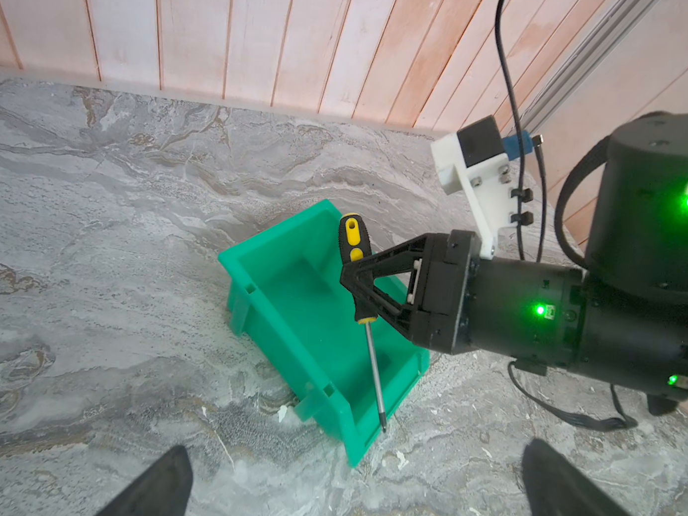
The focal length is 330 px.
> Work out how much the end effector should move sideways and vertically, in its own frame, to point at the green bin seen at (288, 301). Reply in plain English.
Shift 6.8 centimetres left and 9.3 centimetres down.
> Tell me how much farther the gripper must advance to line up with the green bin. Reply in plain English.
About 22.8 centimetres.
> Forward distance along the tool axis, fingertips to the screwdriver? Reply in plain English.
18.3 centimetres forward.
